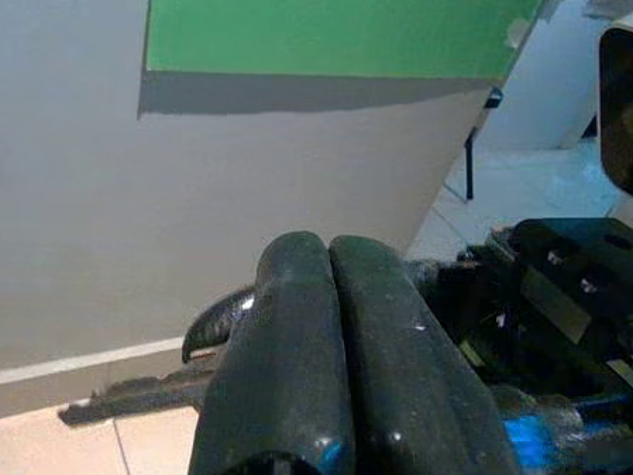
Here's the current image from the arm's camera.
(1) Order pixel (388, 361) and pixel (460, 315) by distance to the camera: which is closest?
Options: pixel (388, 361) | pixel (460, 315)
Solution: pixel (388, 361)
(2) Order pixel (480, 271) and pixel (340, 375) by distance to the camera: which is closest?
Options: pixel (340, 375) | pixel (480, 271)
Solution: pixel (340, 375)
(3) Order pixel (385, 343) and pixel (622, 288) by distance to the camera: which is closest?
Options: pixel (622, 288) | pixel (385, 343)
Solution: pixel (385, 343)
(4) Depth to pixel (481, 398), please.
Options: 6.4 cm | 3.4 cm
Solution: 6.4 cm
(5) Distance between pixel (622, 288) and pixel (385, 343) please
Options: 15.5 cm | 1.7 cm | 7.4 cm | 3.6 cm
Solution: 7.4 cm
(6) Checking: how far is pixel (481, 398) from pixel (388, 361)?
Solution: 1.1 cm
